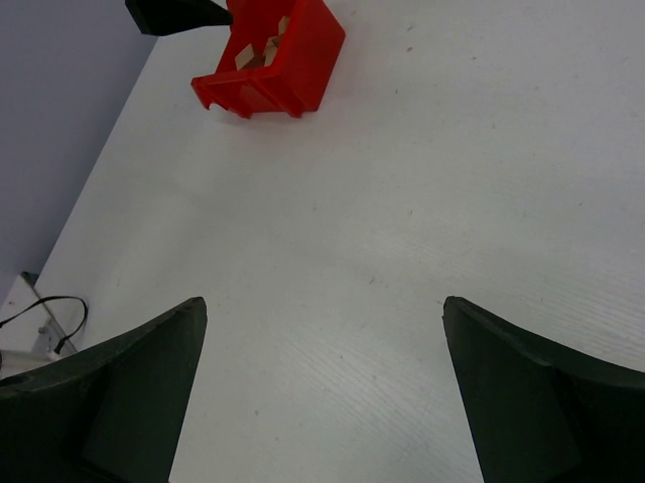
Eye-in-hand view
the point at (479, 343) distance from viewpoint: 4.5in
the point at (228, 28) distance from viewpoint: 23.8in
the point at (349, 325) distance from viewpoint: 13.0in
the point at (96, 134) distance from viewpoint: 29.0in
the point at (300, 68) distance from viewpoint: 15.6in
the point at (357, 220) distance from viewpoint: 14.1in
